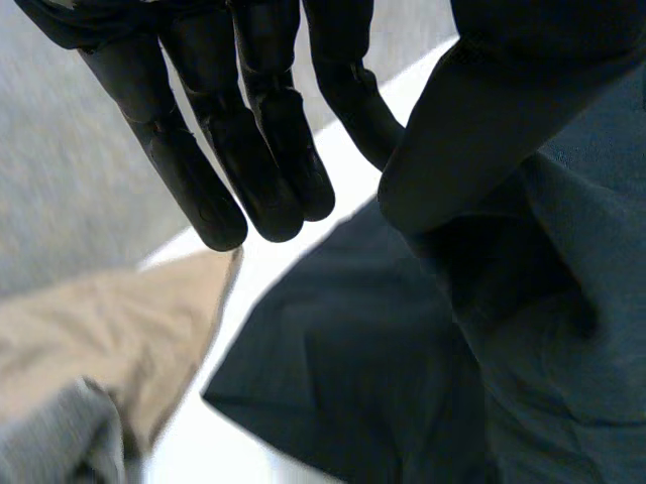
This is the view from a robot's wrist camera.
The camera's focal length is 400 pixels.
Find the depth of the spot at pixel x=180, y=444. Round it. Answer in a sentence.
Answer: The distance between the camera and the spot at pixel x=180, y=444 comes out to 33 cm.
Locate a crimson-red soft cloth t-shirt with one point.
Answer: The camera can't see the crimson-red soft cloth t-shirt from here.
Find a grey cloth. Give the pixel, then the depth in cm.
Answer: x=50, y=435, 26 cm
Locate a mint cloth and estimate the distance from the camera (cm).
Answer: I'd need a view that shows the mint cloth, and this one doesn't.
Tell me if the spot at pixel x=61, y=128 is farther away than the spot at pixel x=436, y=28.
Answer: No
